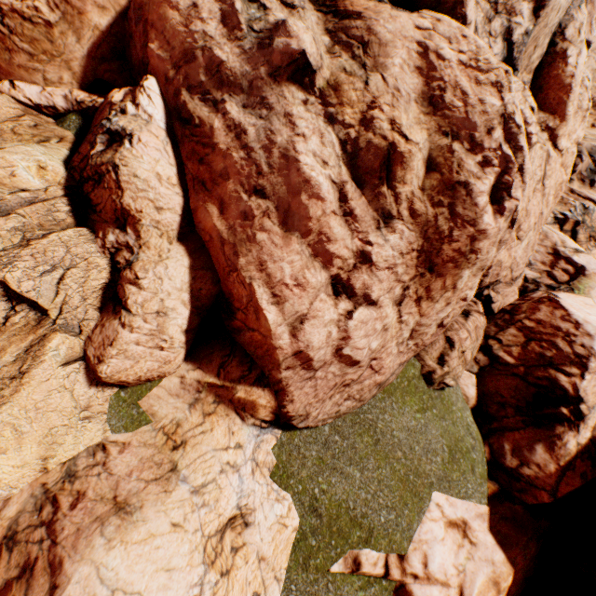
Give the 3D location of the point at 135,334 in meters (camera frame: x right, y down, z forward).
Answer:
(-2.82, 0.64, 5.18)

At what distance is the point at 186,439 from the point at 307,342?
2809 mm

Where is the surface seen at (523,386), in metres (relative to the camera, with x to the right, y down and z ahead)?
(5.74, 2.26, 7.58)

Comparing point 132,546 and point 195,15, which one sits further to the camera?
point 195,15

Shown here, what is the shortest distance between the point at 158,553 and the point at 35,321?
421 centimetres

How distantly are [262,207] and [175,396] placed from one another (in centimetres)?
388

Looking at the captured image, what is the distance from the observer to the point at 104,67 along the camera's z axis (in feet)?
19.5

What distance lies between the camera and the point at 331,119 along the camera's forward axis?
16.5 ft

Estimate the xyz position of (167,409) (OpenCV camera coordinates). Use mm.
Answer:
(-2494, 2121, 5680)

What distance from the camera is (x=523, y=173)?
205 inches

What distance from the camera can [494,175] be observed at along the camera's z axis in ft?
16.5

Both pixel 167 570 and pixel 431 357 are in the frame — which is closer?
pixel 167 570

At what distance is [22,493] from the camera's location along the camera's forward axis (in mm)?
4691

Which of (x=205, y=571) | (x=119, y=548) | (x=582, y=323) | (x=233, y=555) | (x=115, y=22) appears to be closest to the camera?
(x=119, y=548)

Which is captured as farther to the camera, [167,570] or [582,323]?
[582,323]

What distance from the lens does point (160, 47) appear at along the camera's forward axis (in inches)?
210

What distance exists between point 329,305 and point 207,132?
145 inches

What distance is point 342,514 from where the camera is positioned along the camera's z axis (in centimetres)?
600

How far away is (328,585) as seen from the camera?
5.70 metres

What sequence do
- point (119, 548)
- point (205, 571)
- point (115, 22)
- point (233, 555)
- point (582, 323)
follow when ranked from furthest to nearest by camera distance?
point (582, 323), point (115, 22), point (233, 555), point (205, 571), point (119, 548)

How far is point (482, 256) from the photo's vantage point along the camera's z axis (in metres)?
5.50

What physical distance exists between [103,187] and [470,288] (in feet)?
23.4

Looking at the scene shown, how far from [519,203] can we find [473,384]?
16.2 ft
